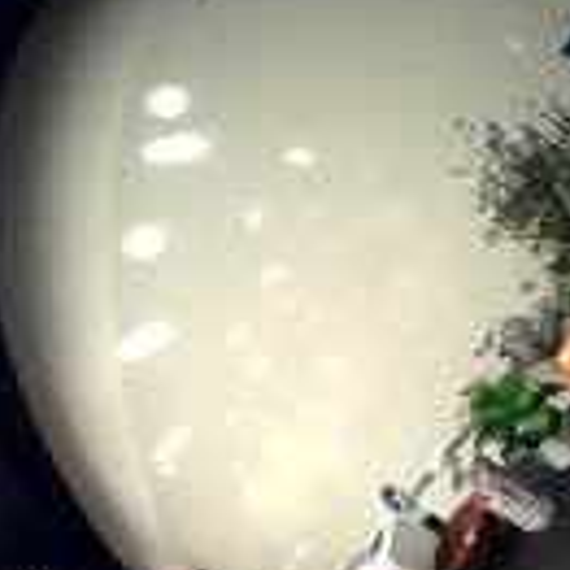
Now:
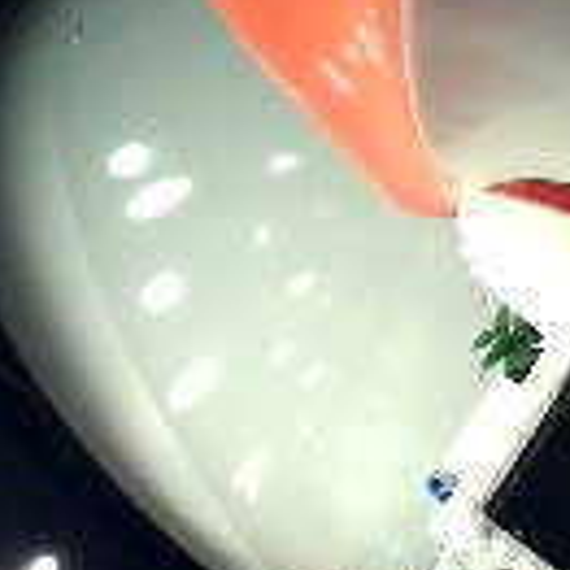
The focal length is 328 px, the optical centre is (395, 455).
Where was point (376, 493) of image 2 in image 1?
[314, 493]
